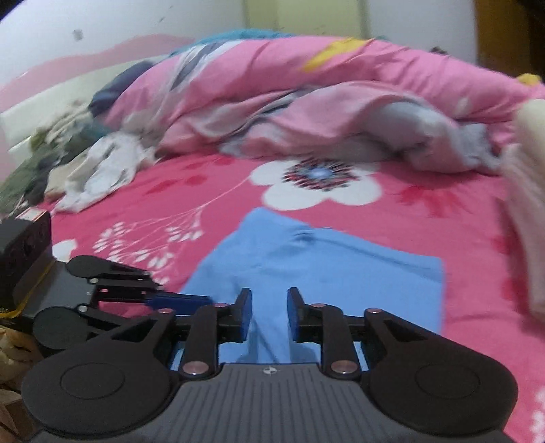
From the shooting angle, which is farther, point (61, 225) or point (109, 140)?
point (109, 140)

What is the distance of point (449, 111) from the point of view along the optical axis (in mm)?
399

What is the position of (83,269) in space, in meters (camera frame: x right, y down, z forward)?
(-0.180, 0.035, 0.196)

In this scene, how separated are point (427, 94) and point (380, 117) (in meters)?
0.158

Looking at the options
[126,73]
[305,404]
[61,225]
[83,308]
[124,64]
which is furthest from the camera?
[124,64]

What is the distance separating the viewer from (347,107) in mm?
417

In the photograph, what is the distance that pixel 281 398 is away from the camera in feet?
0.159

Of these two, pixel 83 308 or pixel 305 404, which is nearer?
pixel 305 404

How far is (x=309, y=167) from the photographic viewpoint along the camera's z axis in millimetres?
490

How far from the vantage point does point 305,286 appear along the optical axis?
0.229m

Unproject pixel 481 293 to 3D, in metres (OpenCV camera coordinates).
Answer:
(0.235, 0.067, 0.205)

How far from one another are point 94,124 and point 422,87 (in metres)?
0.909

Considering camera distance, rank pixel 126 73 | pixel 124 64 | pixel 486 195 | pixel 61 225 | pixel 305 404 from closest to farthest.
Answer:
1. pixel 305 404
2. pixel 486 195
3. pixel 61 225
4. pixel 126 73
5. pixel 124 64

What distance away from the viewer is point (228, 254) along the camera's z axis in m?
0.271

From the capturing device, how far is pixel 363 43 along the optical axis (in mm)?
434

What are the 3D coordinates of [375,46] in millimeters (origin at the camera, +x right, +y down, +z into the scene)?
(238, -421, 422)

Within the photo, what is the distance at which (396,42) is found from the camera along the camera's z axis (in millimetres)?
1647

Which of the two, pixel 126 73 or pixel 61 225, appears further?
pixel 126 73

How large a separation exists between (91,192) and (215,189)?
0.317 meters

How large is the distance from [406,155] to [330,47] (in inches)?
11.48

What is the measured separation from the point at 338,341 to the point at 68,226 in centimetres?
55.9

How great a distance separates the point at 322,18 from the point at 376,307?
233.9cm

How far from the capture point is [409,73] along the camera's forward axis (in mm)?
405
